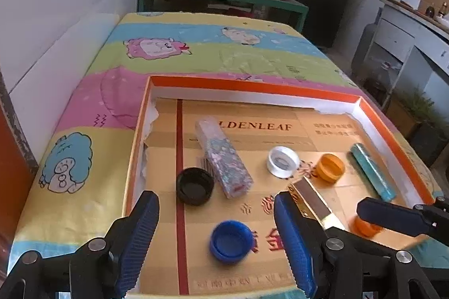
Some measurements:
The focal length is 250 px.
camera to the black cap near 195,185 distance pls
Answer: The range from the camera to the black cap near 195,185 is 192 millimeters.
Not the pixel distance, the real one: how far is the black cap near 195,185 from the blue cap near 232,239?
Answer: Measured point to point, the black cap near 195,185 and the blue cap near 232,239 are 53 millimeters apart.
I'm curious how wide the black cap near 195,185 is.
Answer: The width of the black cap near 195,185 is 29 millimeters.
